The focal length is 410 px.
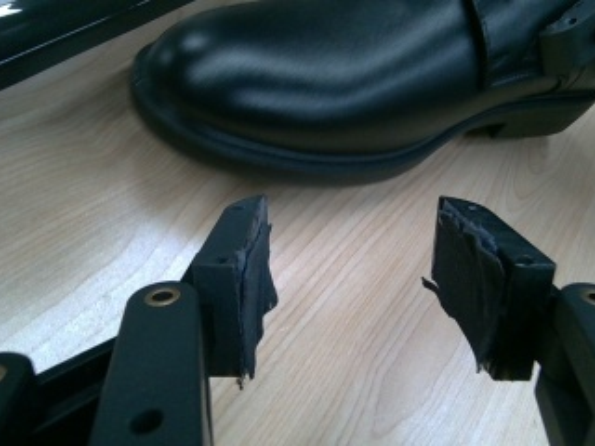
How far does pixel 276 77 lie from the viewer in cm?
14.0

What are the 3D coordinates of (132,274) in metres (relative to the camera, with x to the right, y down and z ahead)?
(-0.066, 0.020, 0.164)

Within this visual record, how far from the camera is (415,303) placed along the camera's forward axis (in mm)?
196

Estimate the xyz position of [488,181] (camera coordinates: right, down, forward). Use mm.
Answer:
(120, -26, 249)

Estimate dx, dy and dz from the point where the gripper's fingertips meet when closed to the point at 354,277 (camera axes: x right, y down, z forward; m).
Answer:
(0.013, 0.024, 0.082)

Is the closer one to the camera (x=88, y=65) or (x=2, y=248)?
(x=2, y=248)

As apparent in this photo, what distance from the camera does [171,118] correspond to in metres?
0.140

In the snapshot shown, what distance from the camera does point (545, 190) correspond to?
0.862 feet

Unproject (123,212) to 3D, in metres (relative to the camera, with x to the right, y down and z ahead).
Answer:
(-0.074, -0.004, 0.174)

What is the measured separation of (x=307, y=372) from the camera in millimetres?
168

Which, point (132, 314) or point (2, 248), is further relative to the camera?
point (2, 248)

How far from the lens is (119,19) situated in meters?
0.207

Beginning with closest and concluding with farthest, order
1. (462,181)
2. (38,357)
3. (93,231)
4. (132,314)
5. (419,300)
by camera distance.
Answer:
(132,314)
(38,357)
(93,231)
(419,300)
(462,181)

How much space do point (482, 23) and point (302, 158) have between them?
88 mm

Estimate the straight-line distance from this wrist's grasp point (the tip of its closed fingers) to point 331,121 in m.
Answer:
0.056

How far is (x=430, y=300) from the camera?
0.200 m

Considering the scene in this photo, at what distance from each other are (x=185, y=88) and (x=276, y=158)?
0.041 metres

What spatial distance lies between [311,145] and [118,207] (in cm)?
8.7

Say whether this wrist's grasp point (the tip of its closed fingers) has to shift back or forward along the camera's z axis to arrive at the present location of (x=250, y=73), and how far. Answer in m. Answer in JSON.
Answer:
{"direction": "forward", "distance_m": 0.027}

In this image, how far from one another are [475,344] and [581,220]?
9.22 inches

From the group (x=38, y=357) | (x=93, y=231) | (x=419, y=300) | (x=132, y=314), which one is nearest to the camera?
(x=132, y=314)

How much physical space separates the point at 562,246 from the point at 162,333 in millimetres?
260

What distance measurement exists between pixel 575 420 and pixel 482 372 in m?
0.142

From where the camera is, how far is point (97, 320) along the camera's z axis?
6.03 inches

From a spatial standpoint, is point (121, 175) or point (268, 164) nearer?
point (268, 164)

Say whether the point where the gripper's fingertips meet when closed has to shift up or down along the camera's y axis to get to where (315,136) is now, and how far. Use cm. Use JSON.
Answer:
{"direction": "up", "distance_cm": 3.5}

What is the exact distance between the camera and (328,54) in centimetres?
14.5
